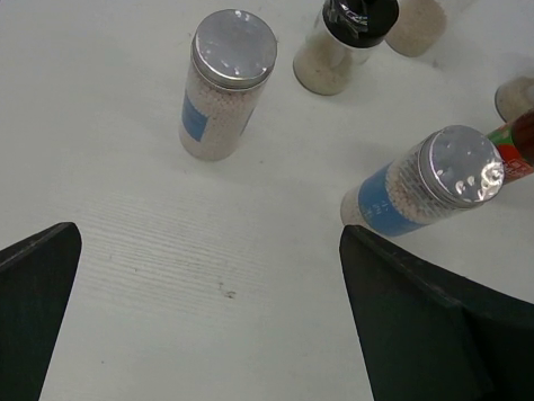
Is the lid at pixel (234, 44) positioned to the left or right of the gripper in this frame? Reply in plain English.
The lid at pixel (234, 44) is positioned to the gripper's right.

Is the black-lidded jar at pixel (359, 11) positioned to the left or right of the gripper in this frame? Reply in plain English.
The black-lidded jar at pixel (359, 11) is positioned to the gripper's right.

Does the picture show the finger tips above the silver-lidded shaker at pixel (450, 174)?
No.

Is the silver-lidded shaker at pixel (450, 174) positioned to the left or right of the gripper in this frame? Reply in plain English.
The silver-lidded shaker at pixel (450, 174) is positioned to the gripper's right.

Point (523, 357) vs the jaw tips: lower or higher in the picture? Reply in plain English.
In the picture, point (523, 357) appears lower than the jaw tips.

